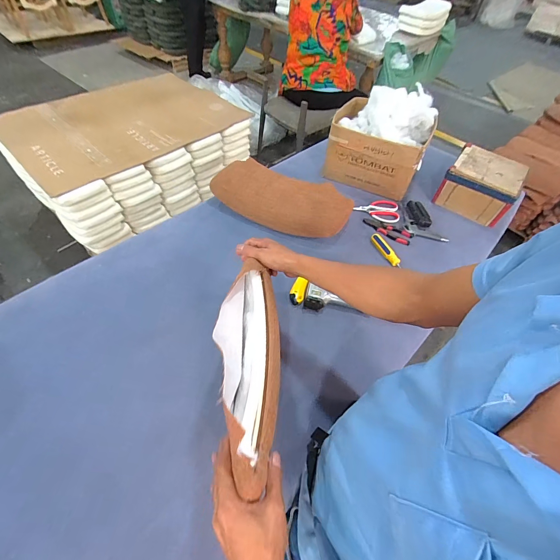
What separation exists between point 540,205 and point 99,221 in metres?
2.33

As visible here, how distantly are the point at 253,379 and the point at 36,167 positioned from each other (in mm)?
1663

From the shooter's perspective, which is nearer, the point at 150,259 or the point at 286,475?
the point at 286,475

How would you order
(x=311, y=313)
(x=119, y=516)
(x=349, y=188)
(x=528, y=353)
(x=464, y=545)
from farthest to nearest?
1. (x=349, y=188)
2. (x=311, y=313)
3. (x=119, y=516)
4. (x=528, y=353)
5. (x=464, y=545)

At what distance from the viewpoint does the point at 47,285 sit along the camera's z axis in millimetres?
754

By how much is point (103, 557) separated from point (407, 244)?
0.96m

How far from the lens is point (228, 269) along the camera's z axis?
2.670 ft

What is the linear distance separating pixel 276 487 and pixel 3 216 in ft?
8.66

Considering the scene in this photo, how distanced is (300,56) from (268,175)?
144.7 centimetres

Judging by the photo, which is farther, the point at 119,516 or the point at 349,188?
the point at 349,188

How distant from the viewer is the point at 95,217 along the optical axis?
1467 millimetres

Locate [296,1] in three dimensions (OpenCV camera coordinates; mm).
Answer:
(104, -1737, 1876)

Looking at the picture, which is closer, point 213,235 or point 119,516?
point 119,516

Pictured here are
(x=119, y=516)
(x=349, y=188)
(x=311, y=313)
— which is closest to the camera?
(x=119, y=516)

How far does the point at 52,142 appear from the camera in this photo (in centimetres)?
157.6

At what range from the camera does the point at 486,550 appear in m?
0.16

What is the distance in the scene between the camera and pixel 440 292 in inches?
16.38

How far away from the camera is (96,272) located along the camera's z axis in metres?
0.78

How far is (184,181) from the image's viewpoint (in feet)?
5.68

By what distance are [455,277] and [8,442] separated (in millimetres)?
757

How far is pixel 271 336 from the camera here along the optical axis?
497 millimetres

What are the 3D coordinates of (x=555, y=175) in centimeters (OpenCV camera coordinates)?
(150.9, -57.2, 164.6)

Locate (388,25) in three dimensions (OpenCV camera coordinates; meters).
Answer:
(0.719, -1.696, 1.998)
